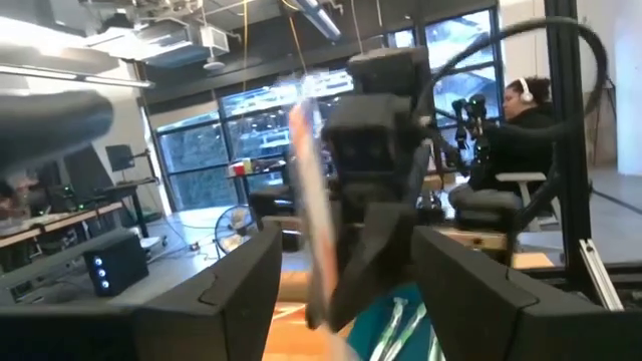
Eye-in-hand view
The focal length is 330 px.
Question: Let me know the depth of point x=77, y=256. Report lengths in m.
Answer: Roughly 3.21 m

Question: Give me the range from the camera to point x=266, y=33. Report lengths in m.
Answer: Roughly 4.75 m

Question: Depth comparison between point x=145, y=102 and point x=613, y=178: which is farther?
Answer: Point x=145, y=102

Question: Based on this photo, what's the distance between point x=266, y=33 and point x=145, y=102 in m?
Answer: Roughly 2.36 m

